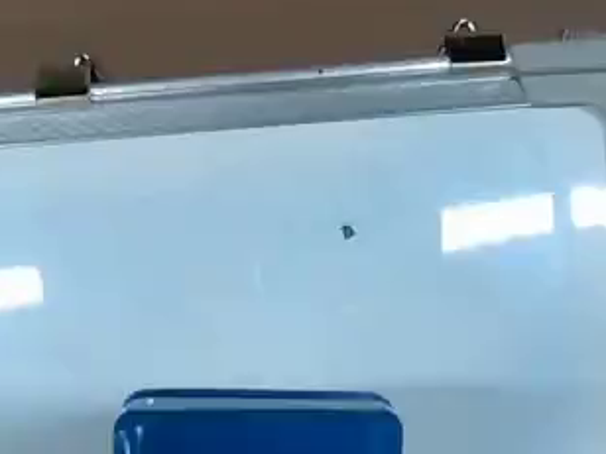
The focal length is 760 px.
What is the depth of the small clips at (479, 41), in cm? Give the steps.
Real span ≈ 1.7 cm
Edge pixels: (443, 41), (504, 41)
Span in pixels = 504 − 443 = 61 px
Depth = focal length × real span / span in pixels = 760 × 1.7 / 61 = 21.2 cm
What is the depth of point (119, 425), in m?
0.13
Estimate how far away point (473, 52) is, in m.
0.21
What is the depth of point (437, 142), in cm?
21.8
